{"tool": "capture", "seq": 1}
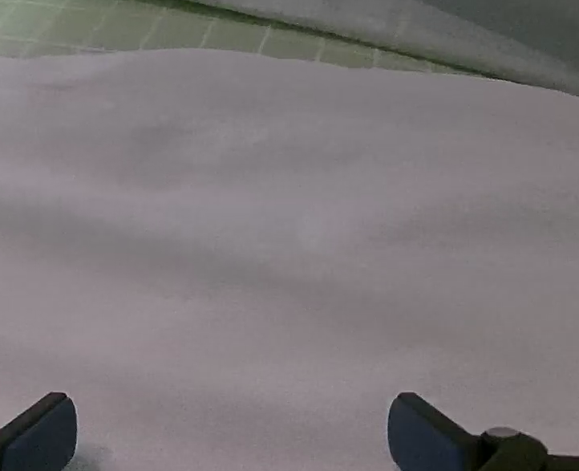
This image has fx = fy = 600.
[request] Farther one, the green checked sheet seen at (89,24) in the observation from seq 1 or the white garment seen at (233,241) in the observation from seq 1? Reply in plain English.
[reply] The green checked sheet is the more distant one.
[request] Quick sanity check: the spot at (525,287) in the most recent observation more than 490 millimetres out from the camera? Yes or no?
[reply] No
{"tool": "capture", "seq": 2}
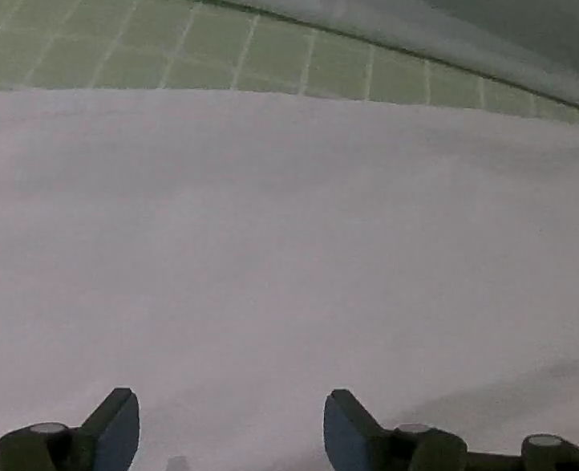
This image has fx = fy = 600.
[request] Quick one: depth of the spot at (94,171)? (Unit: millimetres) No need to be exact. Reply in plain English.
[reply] The depth is 258 millimetres.
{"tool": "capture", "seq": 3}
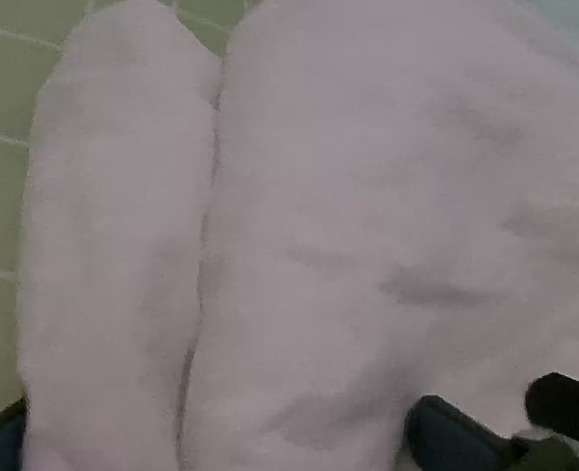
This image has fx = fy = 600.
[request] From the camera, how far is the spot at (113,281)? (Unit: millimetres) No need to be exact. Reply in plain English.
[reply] It's about 129 millimetres away.
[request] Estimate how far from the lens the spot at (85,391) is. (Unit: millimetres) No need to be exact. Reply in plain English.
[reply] The camera is 118 millimetres from the spot at (85,391).
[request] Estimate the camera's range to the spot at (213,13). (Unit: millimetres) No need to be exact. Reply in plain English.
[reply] It's about 239 millimetres away.
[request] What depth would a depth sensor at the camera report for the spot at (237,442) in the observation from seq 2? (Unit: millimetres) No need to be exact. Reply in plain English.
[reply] About 187 millimetres from the camera.
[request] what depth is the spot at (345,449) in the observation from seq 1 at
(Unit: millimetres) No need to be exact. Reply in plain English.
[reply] Around 213 millimetres.
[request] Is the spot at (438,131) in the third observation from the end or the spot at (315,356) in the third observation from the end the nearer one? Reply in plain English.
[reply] The closer one is the spot at (315,356) in the third observation from the end.
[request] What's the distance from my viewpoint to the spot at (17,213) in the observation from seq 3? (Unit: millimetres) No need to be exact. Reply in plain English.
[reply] Around 148 millimetres.
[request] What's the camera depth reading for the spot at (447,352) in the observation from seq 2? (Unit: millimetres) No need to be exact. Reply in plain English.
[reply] I'd estimate 245 millimetres.
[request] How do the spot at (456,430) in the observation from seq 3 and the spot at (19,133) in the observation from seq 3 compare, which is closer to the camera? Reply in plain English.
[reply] Closer: the spot at (456,430) in the observation from seq 3
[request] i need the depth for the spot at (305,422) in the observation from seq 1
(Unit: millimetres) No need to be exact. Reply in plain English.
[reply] The spot at (305,422) in the observation from seq 1 sits about 219 millimetres away.
